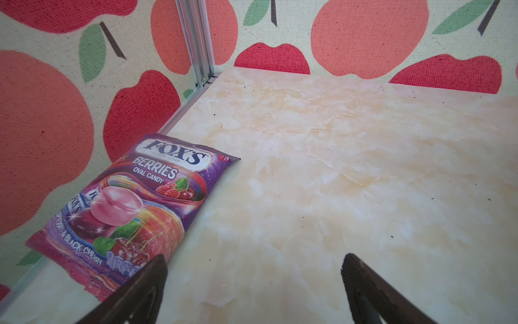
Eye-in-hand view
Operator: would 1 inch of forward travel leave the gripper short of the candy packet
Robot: yes
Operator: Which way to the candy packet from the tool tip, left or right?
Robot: left
